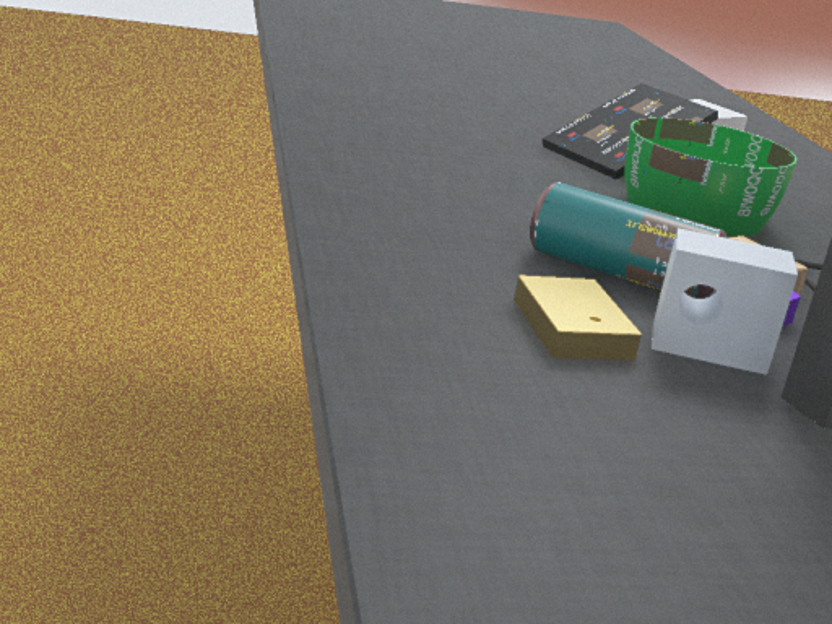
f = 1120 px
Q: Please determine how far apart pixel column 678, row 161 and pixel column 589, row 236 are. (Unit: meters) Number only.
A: 0.164
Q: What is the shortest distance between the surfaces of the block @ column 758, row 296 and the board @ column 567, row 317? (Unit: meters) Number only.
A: 0.018
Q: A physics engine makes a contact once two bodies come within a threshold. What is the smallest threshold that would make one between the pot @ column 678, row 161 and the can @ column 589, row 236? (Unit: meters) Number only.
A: 0.110
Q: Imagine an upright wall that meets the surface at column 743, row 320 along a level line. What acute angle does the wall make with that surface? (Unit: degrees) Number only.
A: 0
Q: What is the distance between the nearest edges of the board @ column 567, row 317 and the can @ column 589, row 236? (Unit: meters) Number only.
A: 0.045
